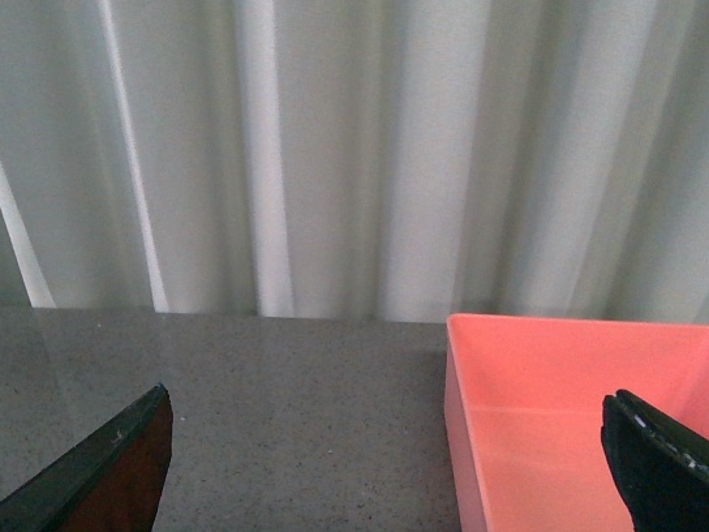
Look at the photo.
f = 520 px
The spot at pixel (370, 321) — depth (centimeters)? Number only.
70.1
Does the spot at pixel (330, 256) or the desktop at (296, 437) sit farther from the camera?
spot at pixel (330, 256)
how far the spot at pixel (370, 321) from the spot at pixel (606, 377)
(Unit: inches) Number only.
11.8
